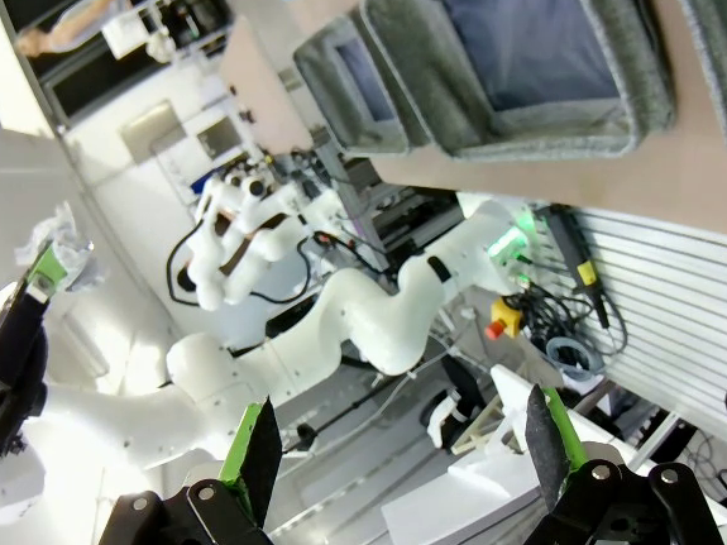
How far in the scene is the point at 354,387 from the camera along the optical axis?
4.61m

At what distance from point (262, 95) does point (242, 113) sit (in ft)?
2.11

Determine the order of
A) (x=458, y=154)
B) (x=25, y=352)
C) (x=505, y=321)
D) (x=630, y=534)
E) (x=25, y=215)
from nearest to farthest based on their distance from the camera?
(x=630, y=534)
(x=25, y=352)
(x=458, y=154)
(x=505, y=321)
(x=25, y=215)

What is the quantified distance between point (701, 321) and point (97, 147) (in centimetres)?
643.2

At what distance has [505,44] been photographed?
43.2 cm

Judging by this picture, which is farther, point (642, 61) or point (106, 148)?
point (106, 148)

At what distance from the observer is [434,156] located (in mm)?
738

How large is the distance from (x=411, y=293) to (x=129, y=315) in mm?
4490

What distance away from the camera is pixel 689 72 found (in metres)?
0.27

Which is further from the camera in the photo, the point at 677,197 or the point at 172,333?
the point at 172,333

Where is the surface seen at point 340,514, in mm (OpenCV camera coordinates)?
(-215, 2158, 3762)

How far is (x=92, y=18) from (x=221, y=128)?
3658 mm

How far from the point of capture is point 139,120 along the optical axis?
17.770ft

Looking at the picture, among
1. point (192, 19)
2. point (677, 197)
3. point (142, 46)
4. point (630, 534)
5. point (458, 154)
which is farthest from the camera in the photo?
point (142, 46)

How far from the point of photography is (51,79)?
4.59 metres

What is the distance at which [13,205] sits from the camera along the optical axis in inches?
121.39

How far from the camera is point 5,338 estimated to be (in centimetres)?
23.5

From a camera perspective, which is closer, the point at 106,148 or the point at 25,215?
the point at 25,215

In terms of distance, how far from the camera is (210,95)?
18.595 feet

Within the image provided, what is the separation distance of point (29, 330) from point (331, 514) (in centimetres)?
412.6

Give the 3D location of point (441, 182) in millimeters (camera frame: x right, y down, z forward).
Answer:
(131, -152, 765)

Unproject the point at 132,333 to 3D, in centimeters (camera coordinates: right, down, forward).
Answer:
(-231.5, 59.1, 421.2)

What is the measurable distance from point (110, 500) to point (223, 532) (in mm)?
2685
